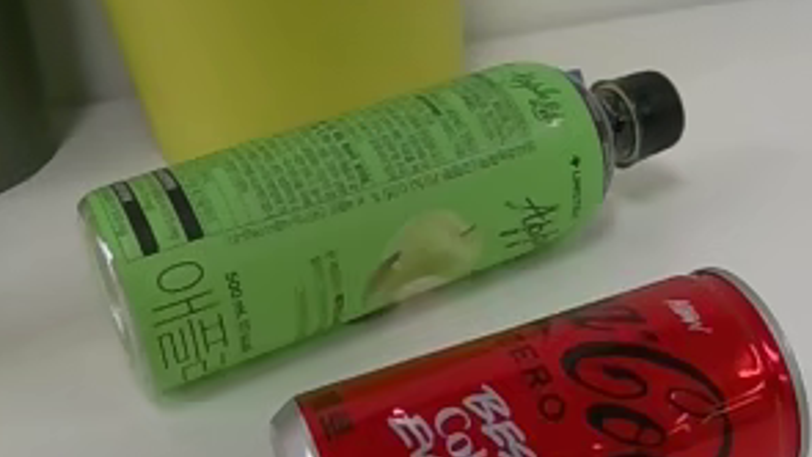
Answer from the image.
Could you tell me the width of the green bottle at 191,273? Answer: 0.059 m.
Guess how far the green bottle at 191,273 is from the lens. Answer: 0.302 m.
